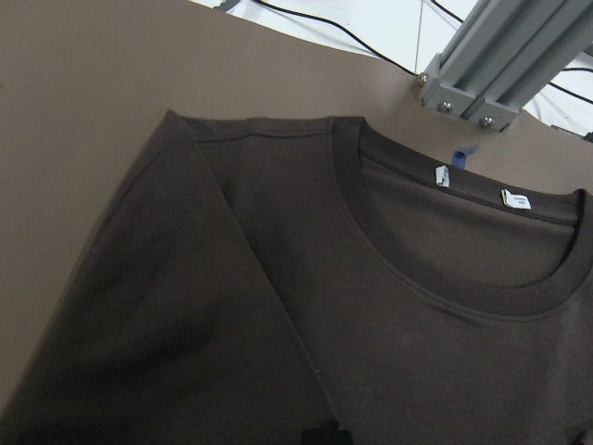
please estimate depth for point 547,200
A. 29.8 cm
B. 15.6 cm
A. 29.8 cm
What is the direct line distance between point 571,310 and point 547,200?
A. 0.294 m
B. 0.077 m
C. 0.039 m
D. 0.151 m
B. 0.077 m
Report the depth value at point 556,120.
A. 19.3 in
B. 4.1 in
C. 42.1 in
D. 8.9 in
A. 19.3 in
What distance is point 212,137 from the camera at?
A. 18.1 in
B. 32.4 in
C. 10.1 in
C. 10.1 in
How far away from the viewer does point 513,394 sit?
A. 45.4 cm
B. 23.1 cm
B. 23.1 cm
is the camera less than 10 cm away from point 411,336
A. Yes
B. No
B. No
